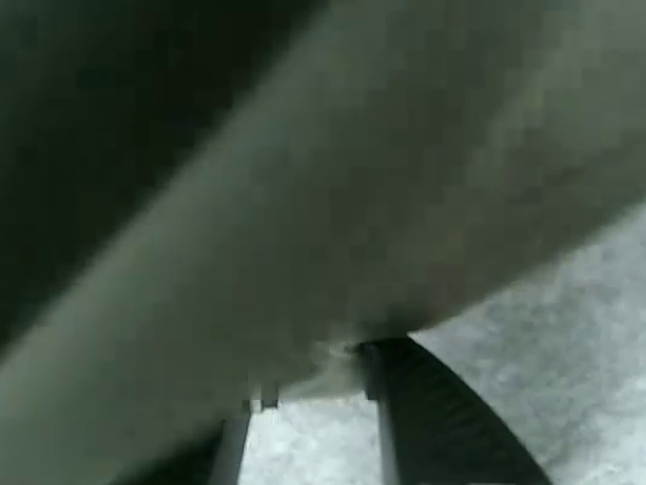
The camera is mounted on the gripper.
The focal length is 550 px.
distance from camera to pixel (313, 413)?
Answer: The camera is separated from pixel (313, 413) by 0.141 m.
Tell me how far it is between pixel (589, 218) and pixel (574, 308).
Answer: The actual distance between pixel (589, 218) and pixel (574, 308) is close to 0.025 m.
What depth does the camera see pixel (589, 218) at?
Answer: The depth of pixel (589, 218) is 0.120 m.
How far apart, point to point, are pixel (221, 444) and pixel (309, 473)?
Answer: The actual distance between pixel (221, 444) and pixel (309, 473) is close to 0.066 m.
